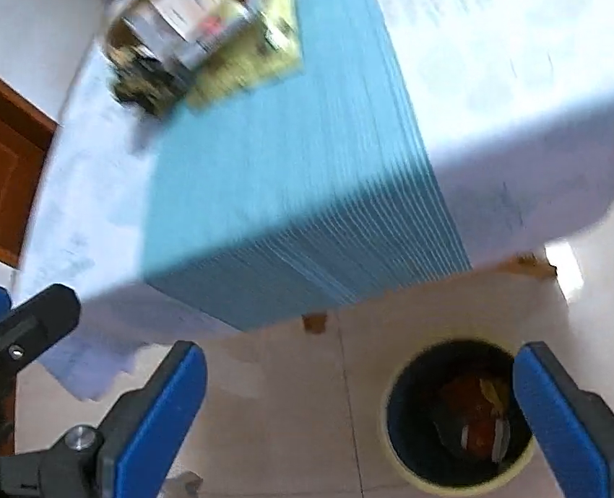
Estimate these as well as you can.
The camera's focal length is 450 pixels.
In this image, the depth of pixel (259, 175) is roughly 294 millimetres.
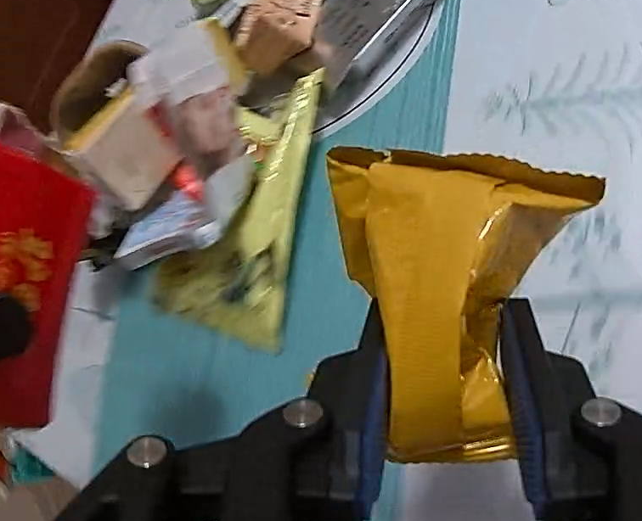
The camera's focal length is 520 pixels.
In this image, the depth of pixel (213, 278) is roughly 275 millimetres.
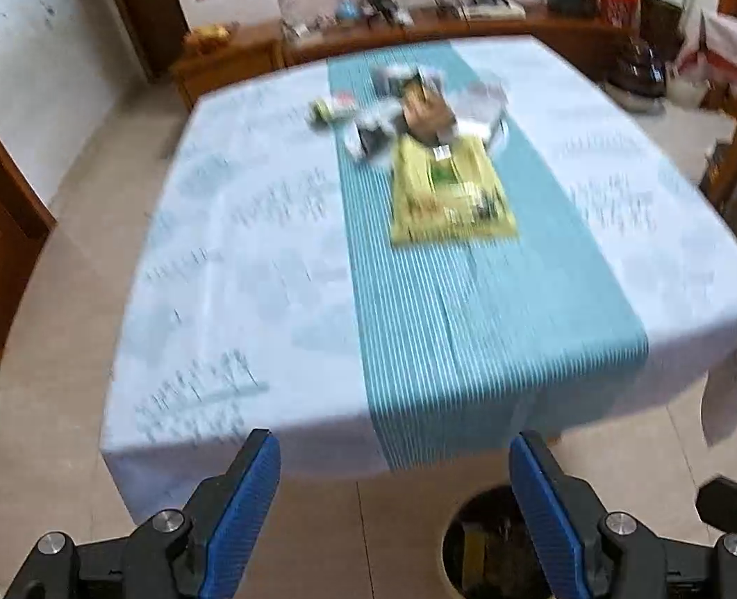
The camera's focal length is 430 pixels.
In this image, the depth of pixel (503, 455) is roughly 845 millimetres.
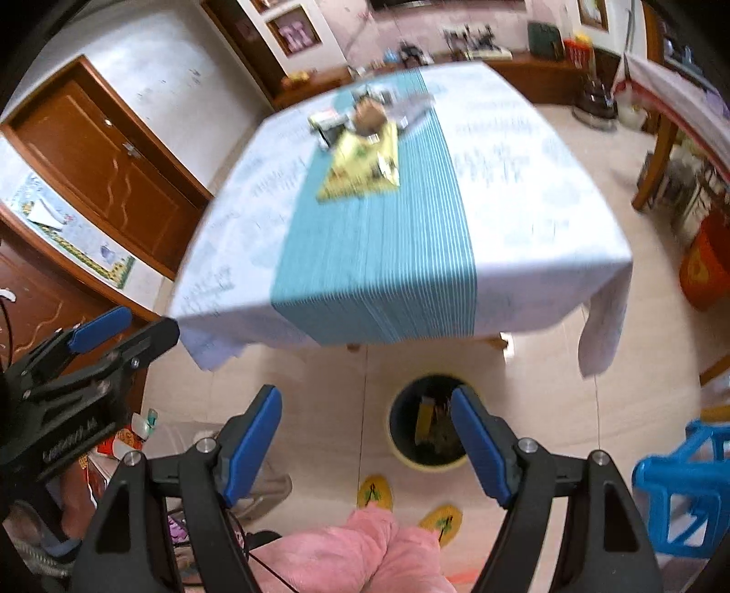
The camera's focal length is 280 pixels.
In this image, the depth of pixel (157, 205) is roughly 1645 millimetres.
